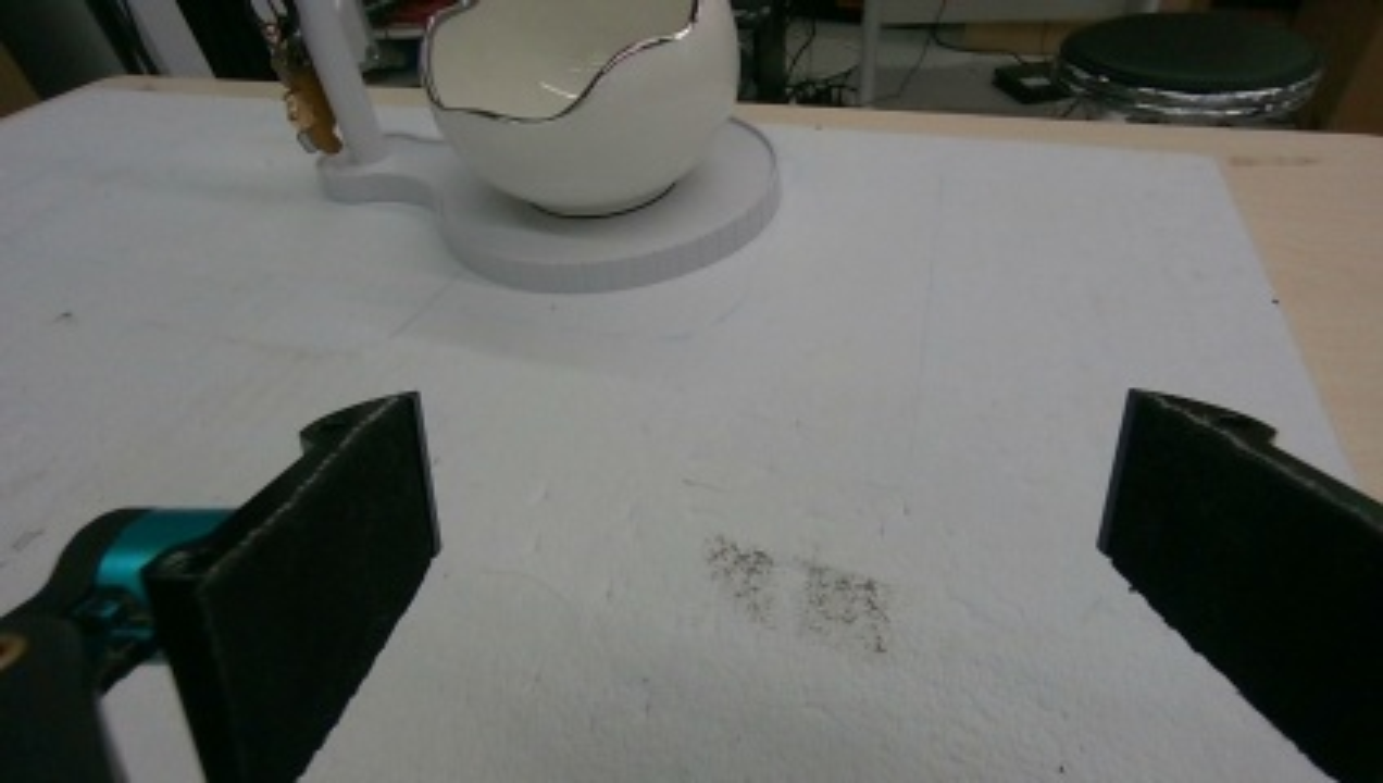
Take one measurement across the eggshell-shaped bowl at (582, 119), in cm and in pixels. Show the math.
Actual size ≈ 12.2 cm
Edge pixels: (432, 107), (732, 107)
Size in pixels = 732 - 432 = 300 px
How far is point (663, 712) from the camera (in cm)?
16.8
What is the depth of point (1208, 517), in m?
0.077
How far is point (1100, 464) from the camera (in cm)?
21.2
